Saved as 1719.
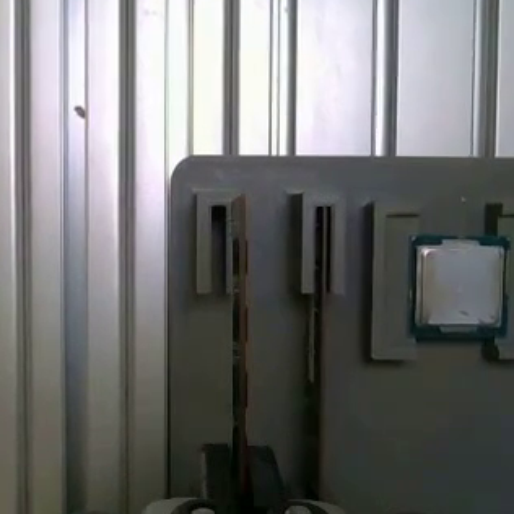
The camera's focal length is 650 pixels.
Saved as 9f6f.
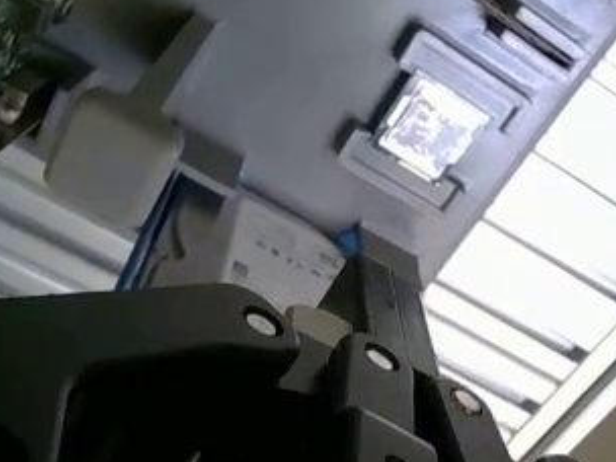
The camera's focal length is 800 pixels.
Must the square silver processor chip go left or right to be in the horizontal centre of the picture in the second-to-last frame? Left
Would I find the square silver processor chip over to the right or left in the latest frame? Right
